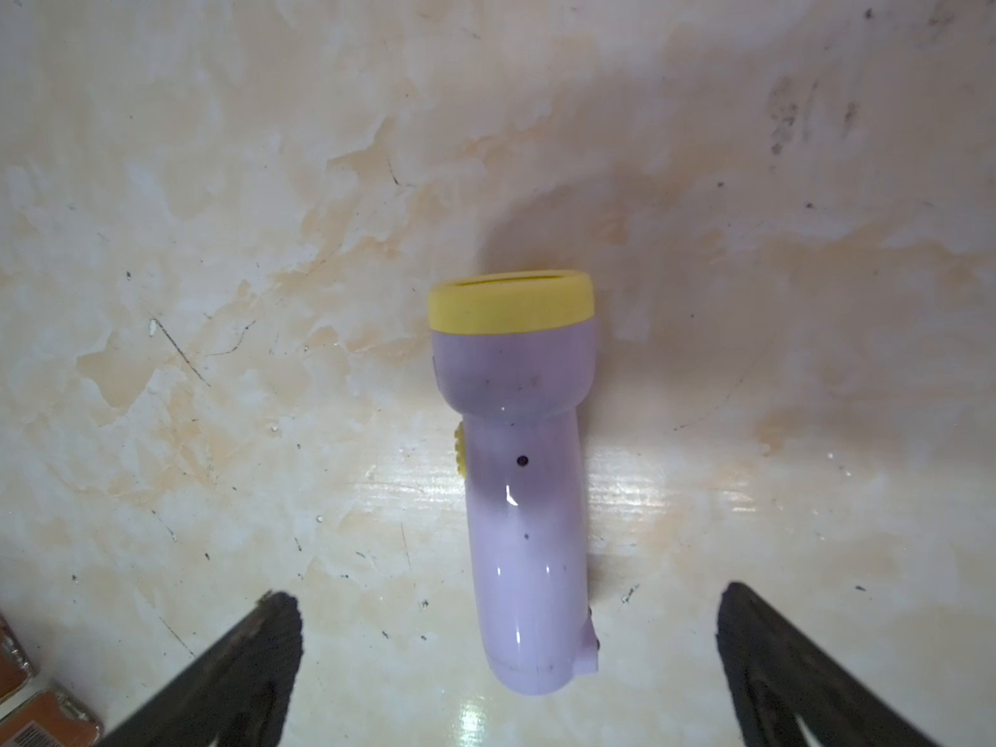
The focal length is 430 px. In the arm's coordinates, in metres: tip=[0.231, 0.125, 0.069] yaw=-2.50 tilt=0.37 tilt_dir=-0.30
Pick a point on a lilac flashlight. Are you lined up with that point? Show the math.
Lilac flashlight: pixel (522, 480)
Spot straight below the gripper: (533, 546)
Gap right in the picture ≈ -0.003 m
Gap up in the picture ≈ 0.019 m
Picture right, in the arm's axes = (cos(yaw), sin(yaw)) = (cos(-2.50), sin(-2.50)) = (-0.801, -0.598)
Picture up, in the arm's axes = (-sin(yaw), cos(yaw)) = (0.598, -0.801)
Move = gap right * picture right + gap up * picture up = -0.003 * (-0.801, -0.598) + 0.019 * (0.598, -0.801) = (0.014, -0.013) m
New position = tip + move = (0.231, 0.125) + (0.014, -0.013) = (0.245, 0.112) m
Length of the move = sqrt(0.014^2 + (-0.013)^2) = 0.019 m
Lined up (within 0.02 m)? 0.019 < 0.02, so yes
